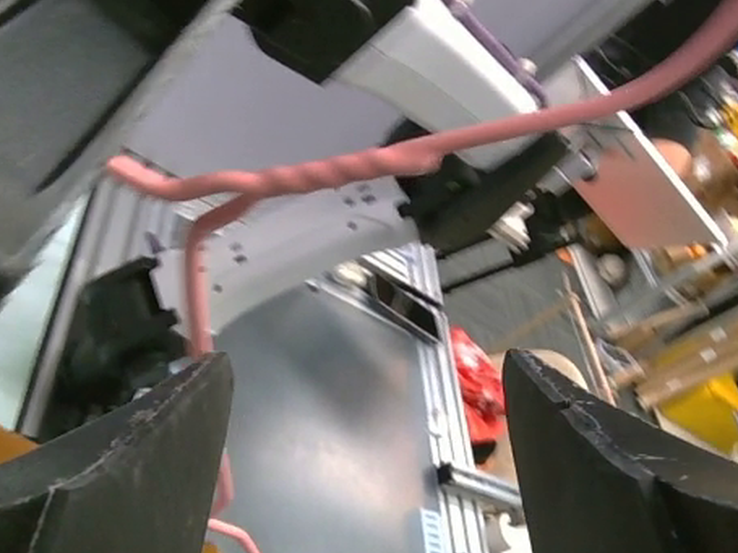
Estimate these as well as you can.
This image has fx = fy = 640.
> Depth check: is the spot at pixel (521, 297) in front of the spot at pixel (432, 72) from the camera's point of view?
Nope.
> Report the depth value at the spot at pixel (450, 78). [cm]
34.2
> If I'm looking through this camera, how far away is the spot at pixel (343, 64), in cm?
28.0
